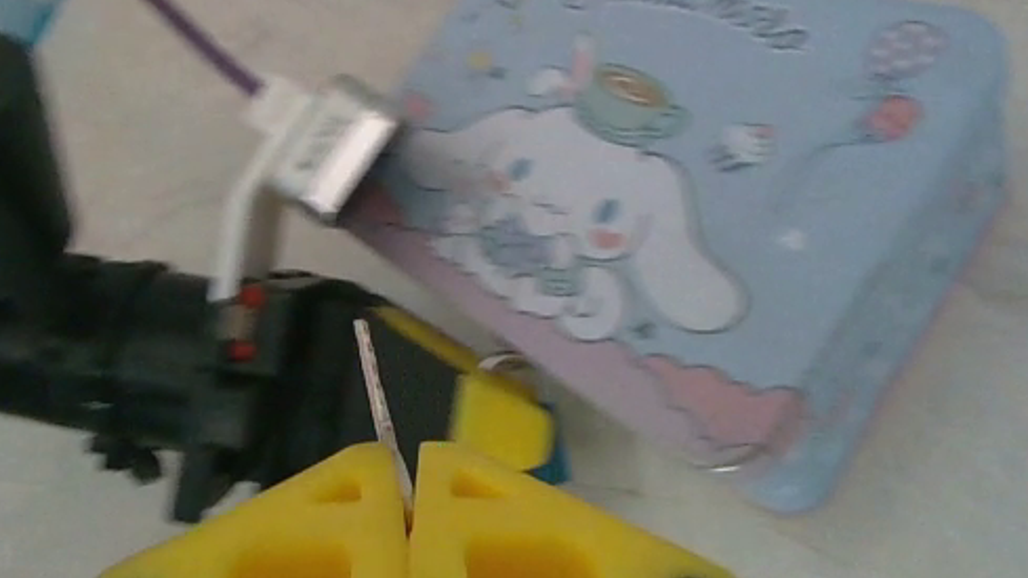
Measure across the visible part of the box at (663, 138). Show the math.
True size ≈ 17.8 cm
Edge pixels: (453, 14), (940, 302)
Size in pixels = √((940 - 453)² + (302 - 14)²) = 566 px
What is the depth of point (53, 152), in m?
0.236
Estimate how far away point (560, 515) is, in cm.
7.4
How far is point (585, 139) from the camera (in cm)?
24.7
